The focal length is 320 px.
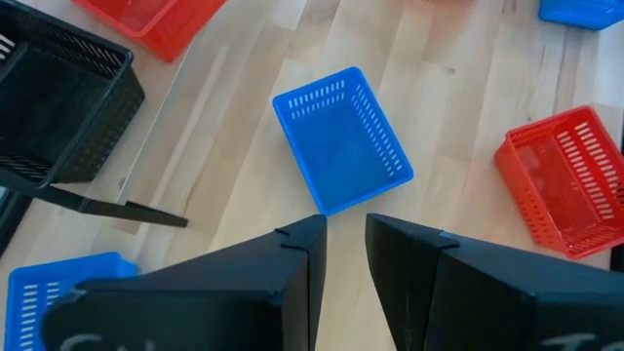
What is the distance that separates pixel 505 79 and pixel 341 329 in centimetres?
42.5

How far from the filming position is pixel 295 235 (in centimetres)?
8.3

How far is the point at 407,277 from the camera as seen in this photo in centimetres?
7.4

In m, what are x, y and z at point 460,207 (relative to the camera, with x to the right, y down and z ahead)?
(0.193, 0.037, 0.414)

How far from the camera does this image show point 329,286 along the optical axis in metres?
0.381

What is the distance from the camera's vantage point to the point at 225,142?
0.430 metres

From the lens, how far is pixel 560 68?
0.478 meters

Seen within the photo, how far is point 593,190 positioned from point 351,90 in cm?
32.9

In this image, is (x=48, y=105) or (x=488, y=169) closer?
(x=48, y=105)

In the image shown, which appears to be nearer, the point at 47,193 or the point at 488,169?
the point at 47,193

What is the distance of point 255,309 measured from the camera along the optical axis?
3.6cm

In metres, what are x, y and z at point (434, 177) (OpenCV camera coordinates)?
(0.161, -0.002, 0.423)

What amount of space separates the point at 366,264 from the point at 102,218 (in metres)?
0.339

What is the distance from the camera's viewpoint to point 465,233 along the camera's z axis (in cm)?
40.5

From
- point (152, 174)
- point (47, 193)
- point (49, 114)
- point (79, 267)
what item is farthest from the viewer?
point (152, 174)

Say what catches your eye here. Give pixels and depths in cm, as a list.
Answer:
- blue basket (340, 136): 43.4 cm

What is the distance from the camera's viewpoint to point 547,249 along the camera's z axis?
1.270 ft

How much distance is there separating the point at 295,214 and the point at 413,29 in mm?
340
